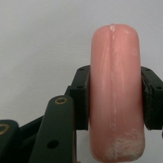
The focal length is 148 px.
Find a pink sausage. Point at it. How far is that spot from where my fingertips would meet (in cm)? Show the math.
Where the fingertips would meet: pixel (110, 75), depth ≈ 10.8 cm
Pink sausage: pixel (116, 92), depth ≈ 8.3 cm
Ahead = object depth - fingertip depth = 8.3 - 10.8 = -2.5 cm
Right of the fingertips ≈ 0.2 cm
Down from the fingertips ≈ 1.1 cm
Distance = sqrt(ahead^2 + right^2 + down^2) = sqrt((-2.5)^2 + 0.2^2 + 1.1^2) = 2.7 cm
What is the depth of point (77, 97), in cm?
8.0
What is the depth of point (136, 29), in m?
0.186
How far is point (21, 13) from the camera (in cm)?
17.4
